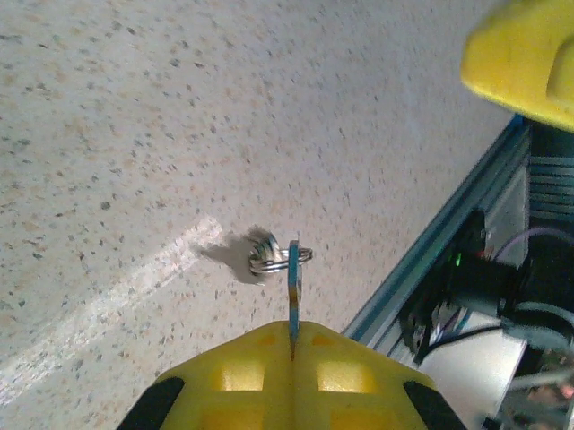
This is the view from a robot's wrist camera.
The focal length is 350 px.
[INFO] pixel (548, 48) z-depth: 11.8 cm.
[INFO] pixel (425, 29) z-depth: 29.7 cm.
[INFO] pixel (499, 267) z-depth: 36.5 cm.
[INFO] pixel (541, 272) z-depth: 32.6 cm.
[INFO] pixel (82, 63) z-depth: 13.4 cm.
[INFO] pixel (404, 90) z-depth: 29.0 cm.
